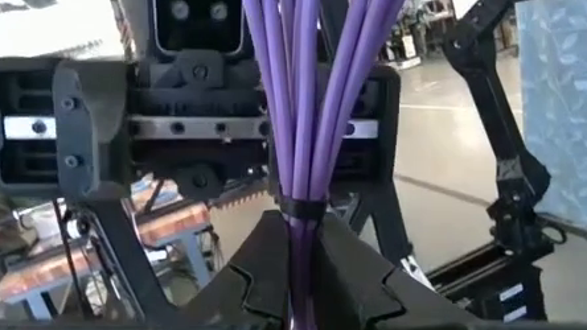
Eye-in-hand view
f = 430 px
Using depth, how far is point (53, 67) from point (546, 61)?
About 2.705 m apart.
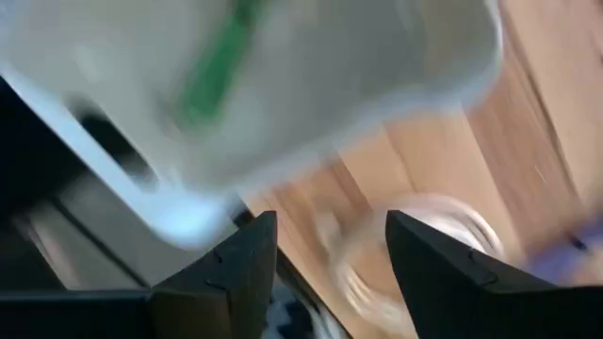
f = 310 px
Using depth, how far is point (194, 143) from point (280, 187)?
About 0.078 m apart.
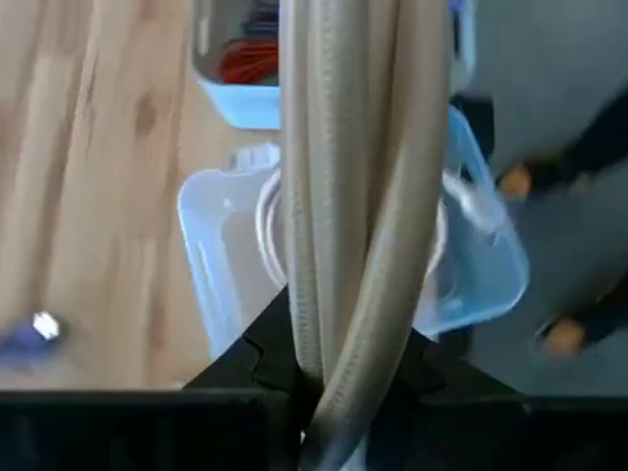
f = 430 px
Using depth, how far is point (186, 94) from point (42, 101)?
About 0.132 m apart.
